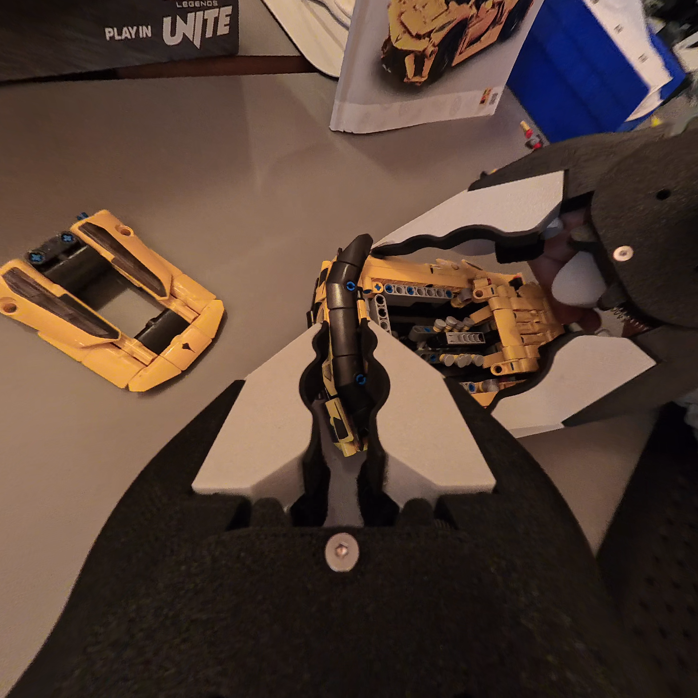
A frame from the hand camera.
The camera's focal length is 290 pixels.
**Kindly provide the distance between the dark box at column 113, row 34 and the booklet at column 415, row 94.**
about 24 cm

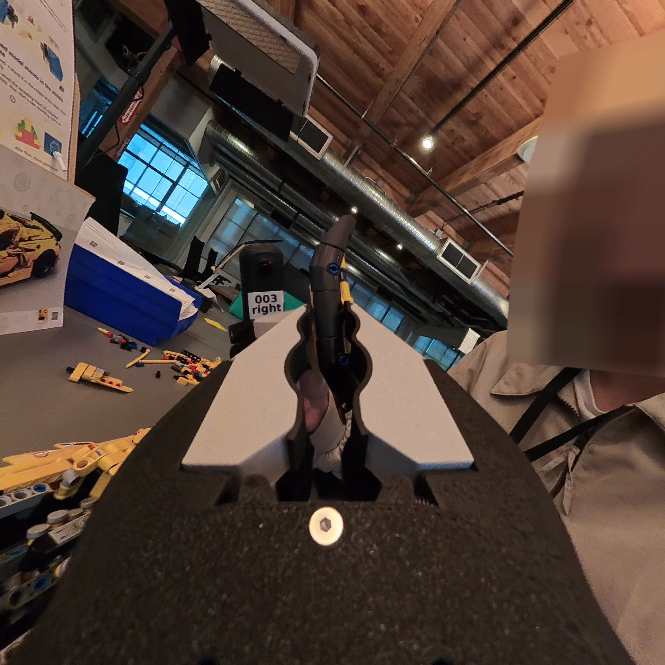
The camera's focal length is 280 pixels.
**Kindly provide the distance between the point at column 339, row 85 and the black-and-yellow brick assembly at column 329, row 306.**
about 434 cm

